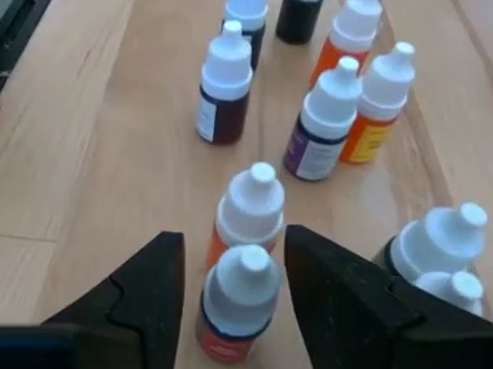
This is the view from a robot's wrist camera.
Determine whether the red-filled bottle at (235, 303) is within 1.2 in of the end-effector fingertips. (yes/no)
yes

